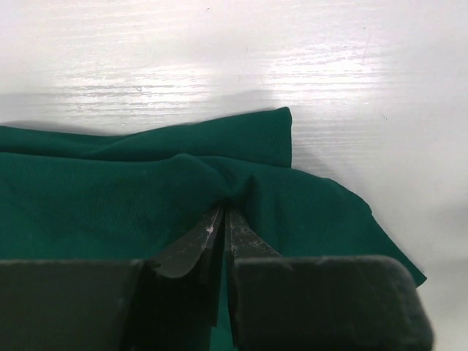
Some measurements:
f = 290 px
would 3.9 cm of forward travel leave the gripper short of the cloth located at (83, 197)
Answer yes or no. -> No
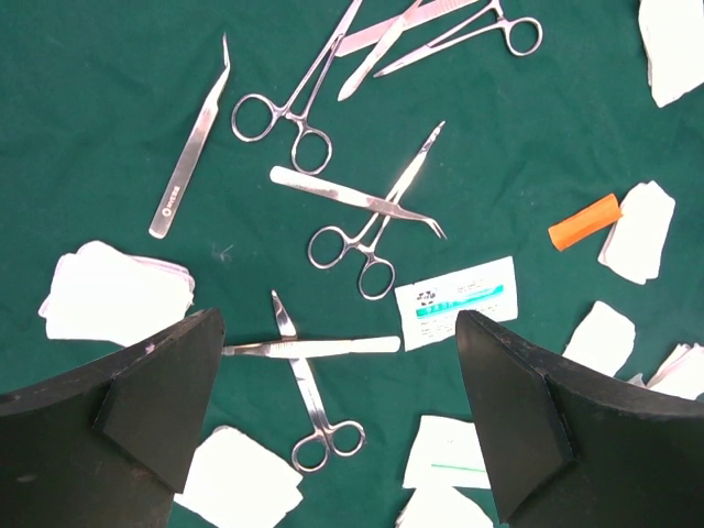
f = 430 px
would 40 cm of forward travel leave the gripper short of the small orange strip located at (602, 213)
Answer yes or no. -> No
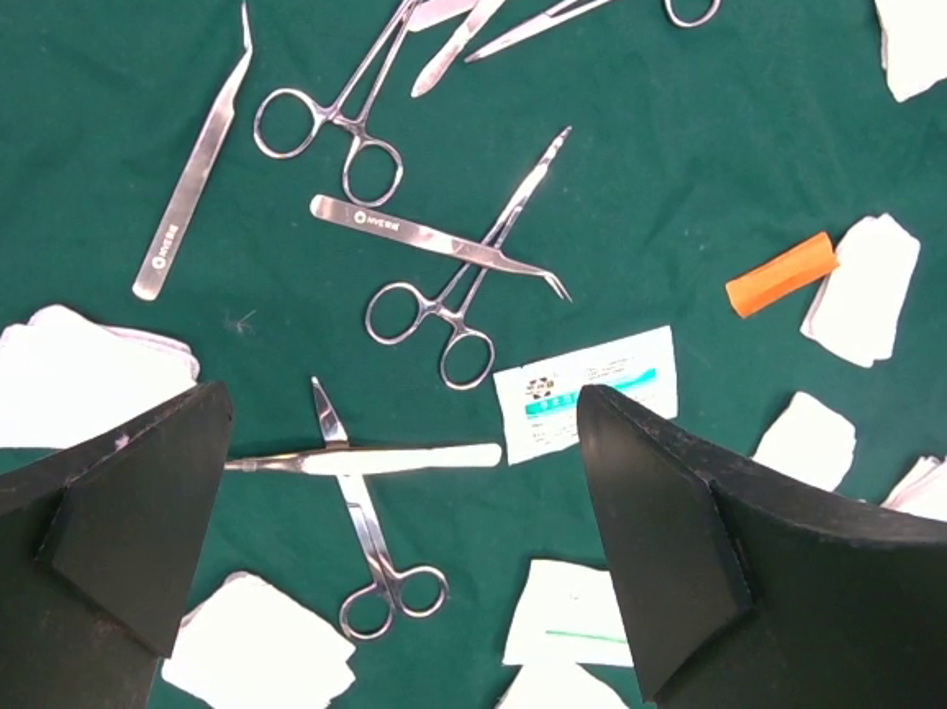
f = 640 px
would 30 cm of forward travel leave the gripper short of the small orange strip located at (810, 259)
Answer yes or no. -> No
